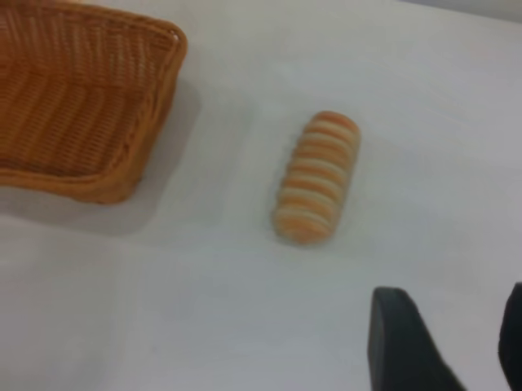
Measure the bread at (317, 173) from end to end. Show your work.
Real size ≈ 14.1 cm
Endpoints: (297, 244), (336, 113)
Apparent size = √((336 − 297)² + (244 − 113)²) = 137 px
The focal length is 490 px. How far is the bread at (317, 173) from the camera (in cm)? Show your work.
Depth = focal length × real size / apparent size = 490 × 14.1 / 137 = 50.4 cm
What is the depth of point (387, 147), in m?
0.533
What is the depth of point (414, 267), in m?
0.468
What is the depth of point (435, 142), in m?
0.535
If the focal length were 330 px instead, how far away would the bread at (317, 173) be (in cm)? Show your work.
Depth = focal length × real size / apparent size = 330 × 14.1 / 137 = 34.0 cm
